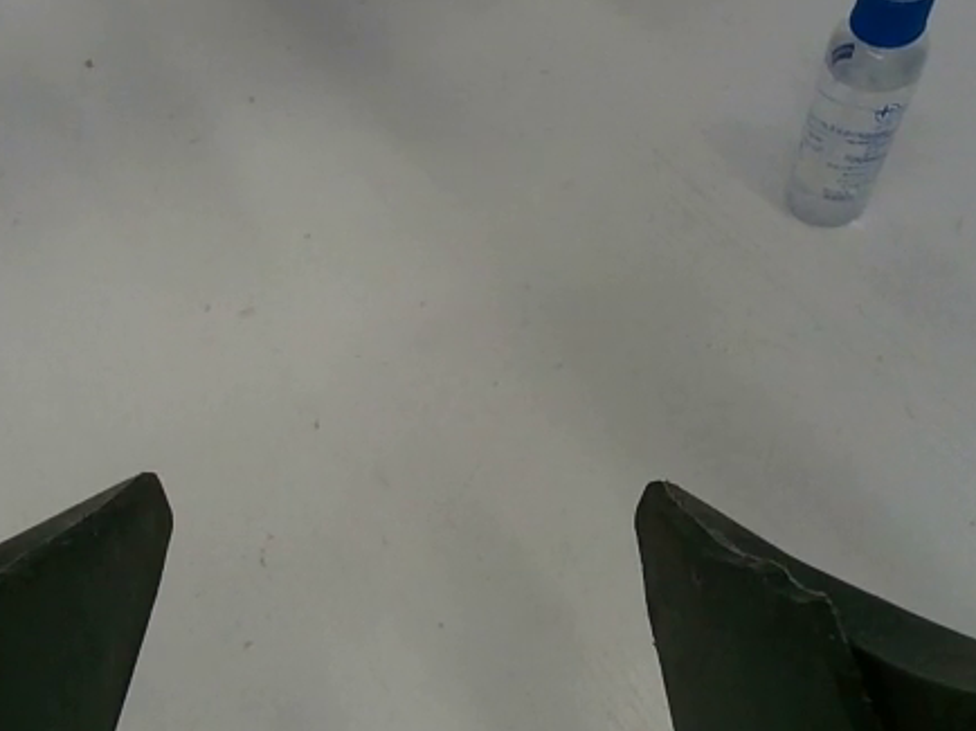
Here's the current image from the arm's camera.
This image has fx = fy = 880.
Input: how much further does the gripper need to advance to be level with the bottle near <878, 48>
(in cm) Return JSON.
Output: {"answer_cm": 18.5}
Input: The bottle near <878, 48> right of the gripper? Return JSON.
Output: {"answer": true}
